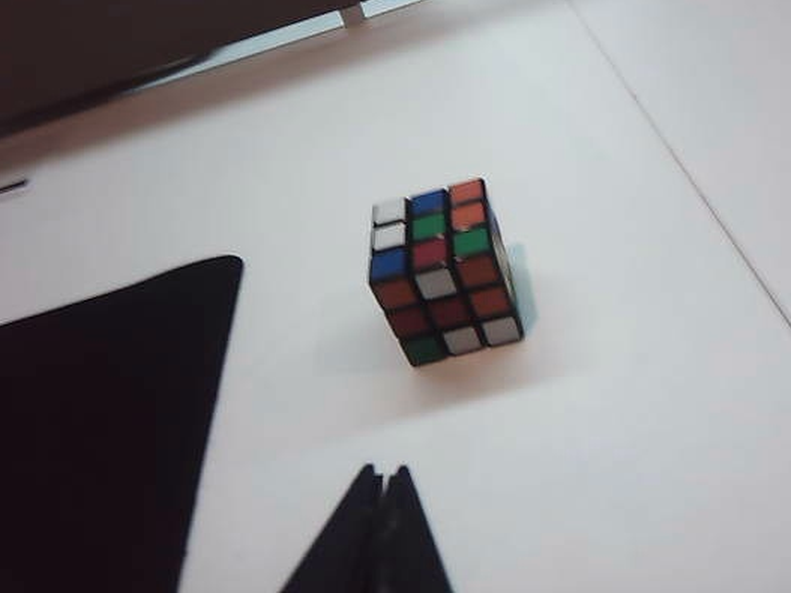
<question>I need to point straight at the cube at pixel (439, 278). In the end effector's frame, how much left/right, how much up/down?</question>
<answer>Left: 0.1 cm and down: 8.9 cm</answer>
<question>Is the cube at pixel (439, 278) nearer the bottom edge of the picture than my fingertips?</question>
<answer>Nope</answer>
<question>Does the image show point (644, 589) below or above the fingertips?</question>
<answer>Below</answer>
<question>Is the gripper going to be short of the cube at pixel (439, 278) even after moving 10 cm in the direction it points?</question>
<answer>Yep</answer>
